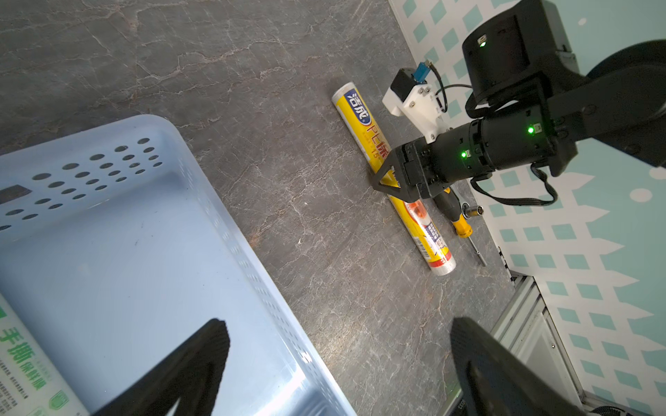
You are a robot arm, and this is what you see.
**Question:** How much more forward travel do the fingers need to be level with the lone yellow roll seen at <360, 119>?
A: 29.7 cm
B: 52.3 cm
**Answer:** A

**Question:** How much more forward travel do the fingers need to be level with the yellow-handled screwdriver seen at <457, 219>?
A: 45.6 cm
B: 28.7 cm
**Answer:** B

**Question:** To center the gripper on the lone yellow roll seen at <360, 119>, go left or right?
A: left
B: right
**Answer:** B

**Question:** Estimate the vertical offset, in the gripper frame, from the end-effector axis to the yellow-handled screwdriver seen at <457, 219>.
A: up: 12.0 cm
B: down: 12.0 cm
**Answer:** B

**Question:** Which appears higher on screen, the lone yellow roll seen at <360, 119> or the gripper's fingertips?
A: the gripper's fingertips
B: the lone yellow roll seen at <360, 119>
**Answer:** B

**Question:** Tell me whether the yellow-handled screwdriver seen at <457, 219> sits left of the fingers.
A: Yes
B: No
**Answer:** B

